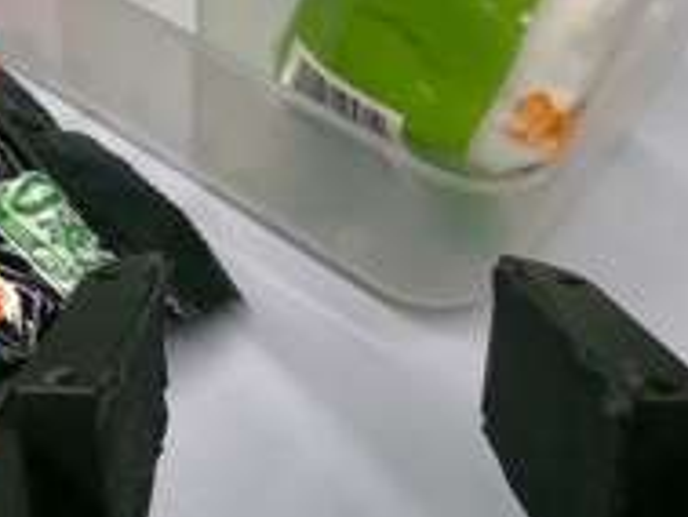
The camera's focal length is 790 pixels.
Q1. I need to know: is the surface at (x=638, y=449) over 5 inches from the camera? Yes or no?
A1. No.

Q2. I need to know: is the surface at (x=464, y=515) over 5 inches from the camera? Yes or no?
A2. Yes.

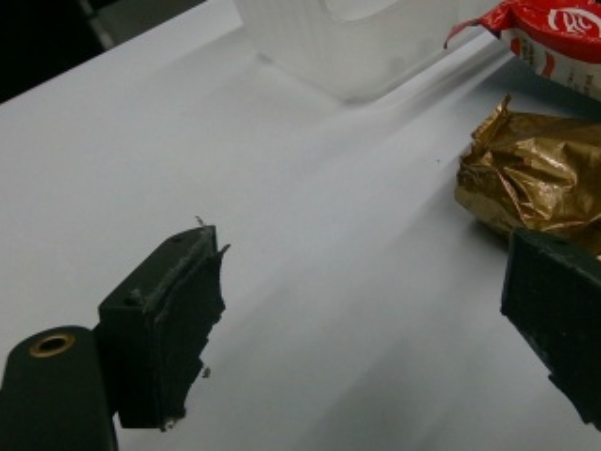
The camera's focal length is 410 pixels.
Q3. I need to know: is the surface at (x=107, y=143) over 20 inches from the camera? Yes or no?
A3. No.

Q4. I need to know: is the surface at (x=455, y=94) over 6 inches from the camera? Yes or no?
A4. Yes.

